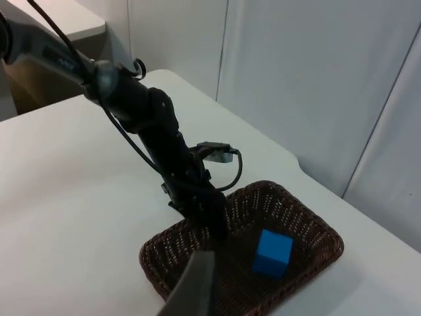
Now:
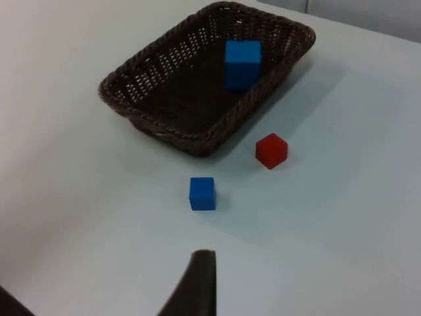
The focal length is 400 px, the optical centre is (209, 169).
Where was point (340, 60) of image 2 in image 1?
[362, 265]
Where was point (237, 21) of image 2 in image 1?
[278, 202]
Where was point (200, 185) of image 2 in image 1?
out of view
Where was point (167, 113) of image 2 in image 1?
hidden
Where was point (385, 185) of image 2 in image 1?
out of view
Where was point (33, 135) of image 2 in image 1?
[72, 265]
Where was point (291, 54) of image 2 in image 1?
[317, 265]
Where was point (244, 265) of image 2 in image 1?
out of view
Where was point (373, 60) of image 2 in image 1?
[392, 274]
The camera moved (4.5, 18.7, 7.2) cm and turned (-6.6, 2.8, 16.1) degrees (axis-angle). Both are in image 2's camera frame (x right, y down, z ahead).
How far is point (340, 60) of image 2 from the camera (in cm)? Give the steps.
Match in image 1: (362, 265)
Lens distortion: small
Corrected for the turn = (362, 265) rotated by (6.6, -2.8, -16.1) degrees = (352, 175)
Disparity in y = 175 − 60 = 115 px
Pixels from centre = 175 − 169 = 6 px
Depth = (focal length × move down − pixels from centre × move ahead) ÷ disparity = (400 × 18.7 − 6 × 7.2) ÷ 115 = (7480 − 43.2) ÷ 115 = 7436.8 ÷ 115 = 64.7 cm
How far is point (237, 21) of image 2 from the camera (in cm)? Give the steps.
Match in image 1: (278, 202)
Lens distortion: small
Corrected for the turn = (278, 202) rotated by (6.6, -2.8, -16.1) degrees = (258, 139)
Disparity in y = 139 − 21 = 118 px
Pixels from centre = 139 − 169 = -30 px
Depth = (focal length × move down − pixels from centre × move ahead) ÷ disparity = (400 × 18.7 − (-30) × 7.2) ÷ 118 = (7480 − (-216)) ÷ 118 = 7696 ÷ 118 = 65.2 cm
